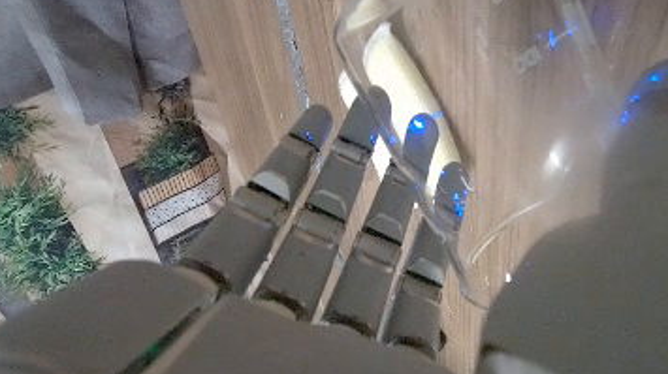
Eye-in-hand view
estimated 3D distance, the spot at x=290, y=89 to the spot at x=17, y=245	38.7 centimetres.
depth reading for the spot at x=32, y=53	48.8 centimetres.
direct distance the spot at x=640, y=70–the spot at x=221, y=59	46.3 centimetres.
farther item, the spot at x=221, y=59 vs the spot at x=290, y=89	The spot at x=221, y=59.
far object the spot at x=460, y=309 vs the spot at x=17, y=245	The spot at x=17, y=245.
